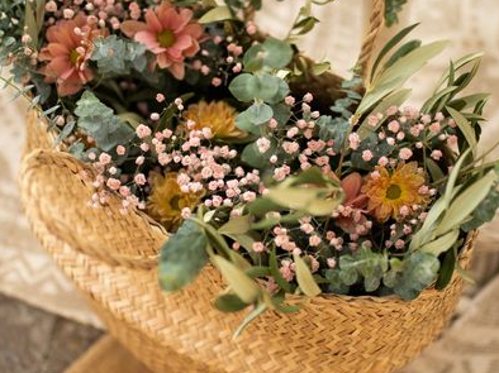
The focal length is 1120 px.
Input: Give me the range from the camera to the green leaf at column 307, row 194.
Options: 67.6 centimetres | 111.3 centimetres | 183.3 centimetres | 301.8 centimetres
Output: 67.6 centimetres
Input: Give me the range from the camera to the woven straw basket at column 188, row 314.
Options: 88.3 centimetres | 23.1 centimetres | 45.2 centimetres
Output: 88.3 centimetres
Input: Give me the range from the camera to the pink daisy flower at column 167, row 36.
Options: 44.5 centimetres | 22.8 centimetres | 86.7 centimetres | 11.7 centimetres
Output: 86.7 centimetres
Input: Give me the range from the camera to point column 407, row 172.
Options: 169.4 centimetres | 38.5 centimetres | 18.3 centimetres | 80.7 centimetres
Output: 80.7 centimetres
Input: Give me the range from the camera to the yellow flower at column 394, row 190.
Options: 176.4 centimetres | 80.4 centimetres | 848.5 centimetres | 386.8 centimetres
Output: 80.4 centimetres
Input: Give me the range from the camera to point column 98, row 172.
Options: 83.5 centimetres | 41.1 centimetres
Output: 83.5 centimetres
